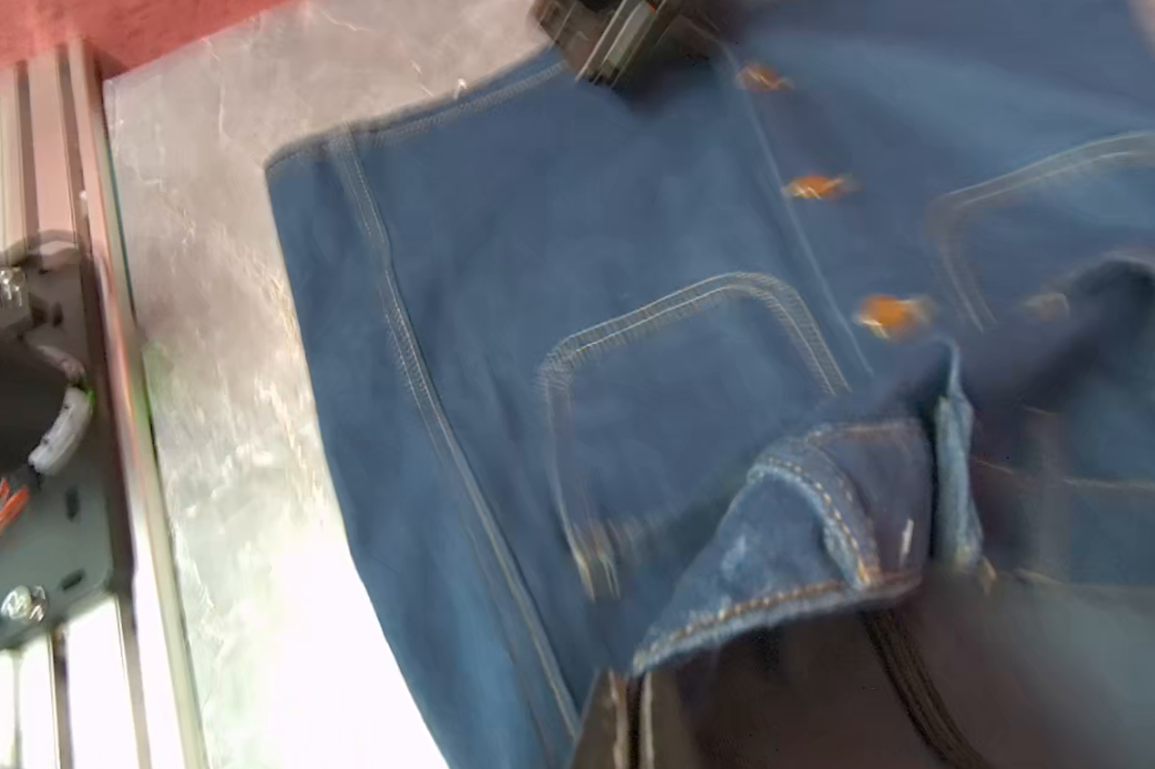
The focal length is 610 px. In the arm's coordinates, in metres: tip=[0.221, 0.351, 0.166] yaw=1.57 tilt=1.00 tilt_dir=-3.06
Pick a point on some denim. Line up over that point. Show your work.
Denim: pixel (642, 458)
Going straight down, the gripper lands at: (681, 733)
Error right in the picture ≈ -0.012 m
Error up in the picture ≈ 0.097 m
Picture right, in the arm's axes = (cos(yaw), sin(yaw)) = (cos(1.57), sin(1.57)) = (0.001, 1.000)
Picture up, in the arm's axes = (-sin(yaw), cos(yaw)) = (-1.000, 0.001)
Move = error right × picture right + error up × picture up = -0.012 × (0.001, 1.000) + 0.097 × (-1.000, 0.001) = (-0.097, -0.012) m
New position = tip + move = (0.221, 0.351) + (-0.097, -0.012) = (0.124, 0.339) m
Distance to move = √((-0.097)² + (-0.012)²) = 0.098 m
Lined up to begin with (within 0.02 m)? 0.098 ≥ 0.02, so no
